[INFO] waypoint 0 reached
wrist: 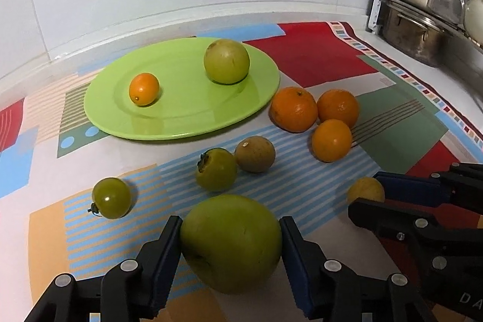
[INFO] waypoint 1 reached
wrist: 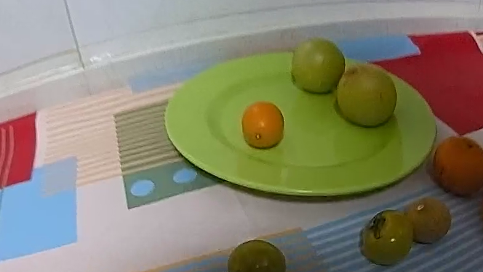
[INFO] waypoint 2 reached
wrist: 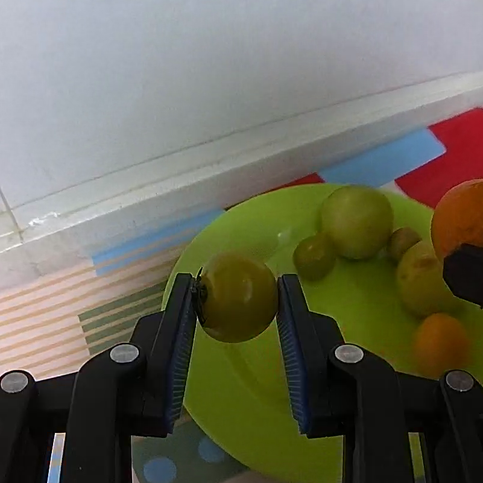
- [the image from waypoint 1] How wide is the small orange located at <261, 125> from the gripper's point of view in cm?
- Around 3.1 centimeters.
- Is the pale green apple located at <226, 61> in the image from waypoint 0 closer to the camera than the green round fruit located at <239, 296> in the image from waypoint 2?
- No.
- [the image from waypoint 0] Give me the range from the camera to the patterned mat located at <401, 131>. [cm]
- Around 20.9 centimeters.
